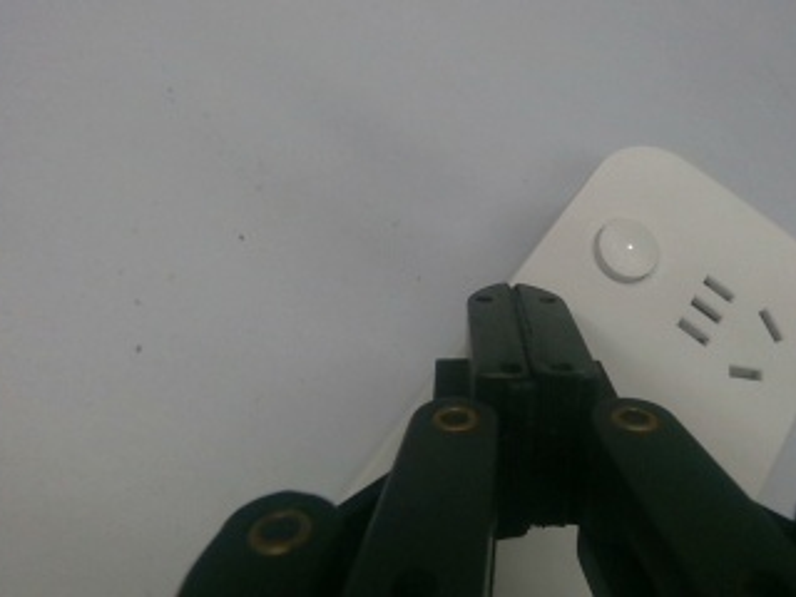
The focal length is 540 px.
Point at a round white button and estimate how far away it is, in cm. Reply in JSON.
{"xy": [628, 249], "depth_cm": 12.2}
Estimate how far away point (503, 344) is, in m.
0.083
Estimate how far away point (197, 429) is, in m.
0.127
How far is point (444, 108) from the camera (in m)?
0.161
